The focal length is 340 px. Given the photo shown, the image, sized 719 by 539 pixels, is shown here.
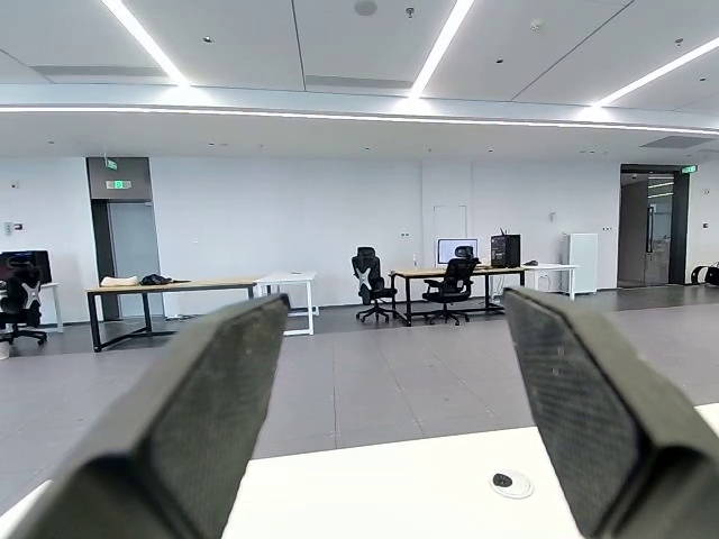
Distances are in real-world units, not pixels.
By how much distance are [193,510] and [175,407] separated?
0.75 inches

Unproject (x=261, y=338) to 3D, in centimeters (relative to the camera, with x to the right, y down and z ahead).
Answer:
(-2.9, 1.3, 8.2)

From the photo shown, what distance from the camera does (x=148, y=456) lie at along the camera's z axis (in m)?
0.05

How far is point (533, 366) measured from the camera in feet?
0.26

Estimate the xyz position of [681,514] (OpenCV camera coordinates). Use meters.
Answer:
(0.040, 0.031, 0.044)

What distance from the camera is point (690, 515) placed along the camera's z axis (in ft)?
0.14

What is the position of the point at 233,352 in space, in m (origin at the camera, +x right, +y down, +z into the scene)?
(-0.030, 0.013, 0.070)

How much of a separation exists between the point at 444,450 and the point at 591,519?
1.690ft

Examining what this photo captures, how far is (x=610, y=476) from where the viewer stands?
2.10 inches

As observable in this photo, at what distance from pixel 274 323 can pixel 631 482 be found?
0.255ft

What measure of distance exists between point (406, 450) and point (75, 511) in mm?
542

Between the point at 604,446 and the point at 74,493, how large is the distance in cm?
7.5

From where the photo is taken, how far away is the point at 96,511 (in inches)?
1.76

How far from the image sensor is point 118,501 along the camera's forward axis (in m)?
0.05

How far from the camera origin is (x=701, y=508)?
0.04 metres

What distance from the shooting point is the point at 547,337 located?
7.2 cm

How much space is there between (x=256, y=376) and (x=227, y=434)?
0.048 feet

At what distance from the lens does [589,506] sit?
6.0 cm
